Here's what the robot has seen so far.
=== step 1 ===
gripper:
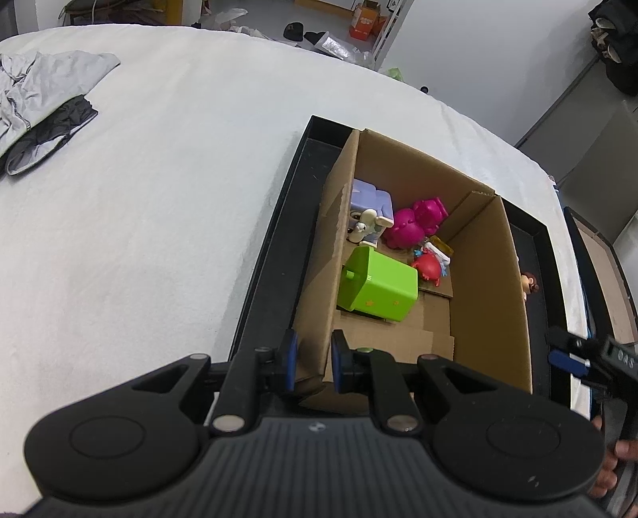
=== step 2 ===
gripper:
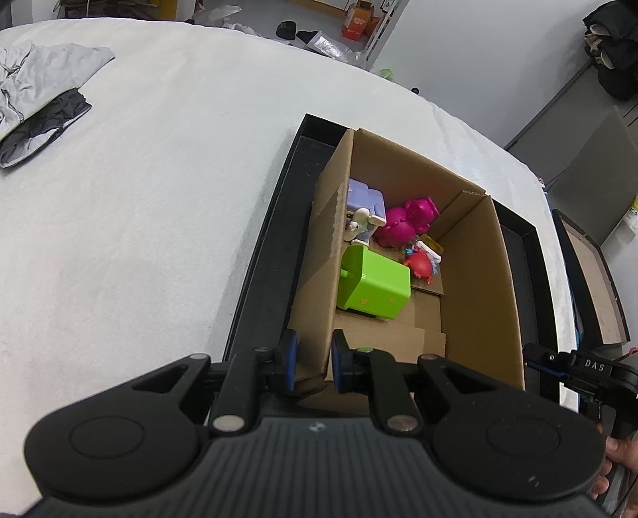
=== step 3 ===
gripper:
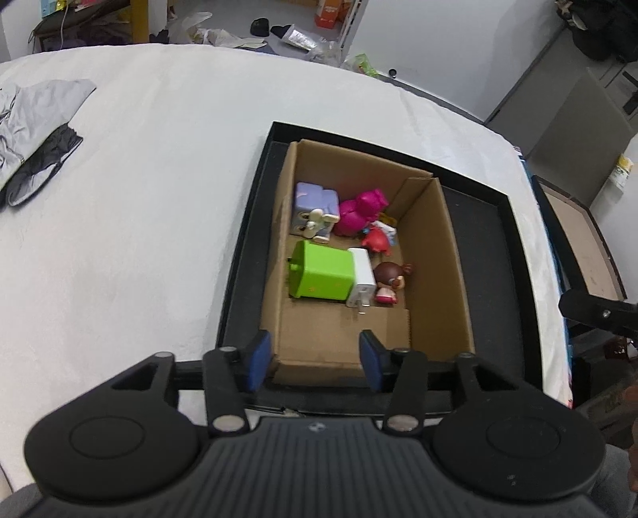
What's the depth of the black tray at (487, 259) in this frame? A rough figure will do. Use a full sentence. The black tray at (487, 259) is at a depth of 39 cm.
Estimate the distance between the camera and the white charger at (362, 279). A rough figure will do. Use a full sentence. The white charger at (362, 279) sits 26 cm from the camera.
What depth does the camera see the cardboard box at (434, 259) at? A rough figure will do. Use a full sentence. In camera coordinates, the cardboard box at (434, 259) has a depth of 27 cm.
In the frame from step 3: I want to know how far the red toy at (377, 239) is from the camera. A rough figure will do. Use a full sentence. The estimated depth of the red toy at (377, 239) from the camera is 30 cm.
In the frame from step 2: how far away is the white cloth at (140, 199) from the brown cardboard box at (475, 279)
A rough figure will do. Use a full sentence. The straight-line distance between the brown cardboard box at (475, 279) and the white cloth at (140, 199) is 32 cm.
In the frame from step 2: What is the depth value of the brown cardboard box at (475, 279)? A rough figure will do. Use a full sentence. The distance from the camera to the brown cardboard box at (475, 279) is 24 cm.
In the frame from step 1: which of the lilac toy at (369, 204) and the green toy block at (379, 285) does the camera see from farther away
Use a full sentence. Between the lilac toy at (369, 204) and the green toy block at (379, 285), the greater distance from the camera belongs to the lilac toy.
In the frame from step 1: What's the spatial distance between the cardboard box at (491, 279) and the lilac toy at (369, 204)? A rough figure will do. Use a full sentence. The 3D distance between the cardboard box at (491, 279) and the lilac toy at (369, 204) comes to 12 cm.
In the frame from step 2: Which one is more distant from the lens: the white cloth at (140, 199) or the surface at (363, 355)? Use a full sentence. Looking at the white cloth at (140, 199) and the surface at (363, 355), the one further back is the white cloth at (140, 199).
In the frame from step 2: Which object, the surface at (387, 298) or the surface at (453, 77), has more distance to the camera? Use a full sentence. When the surface at (387, 298) and the surface at (453, 77) are compared by camera distance, the farther is the surface at (453, 77).
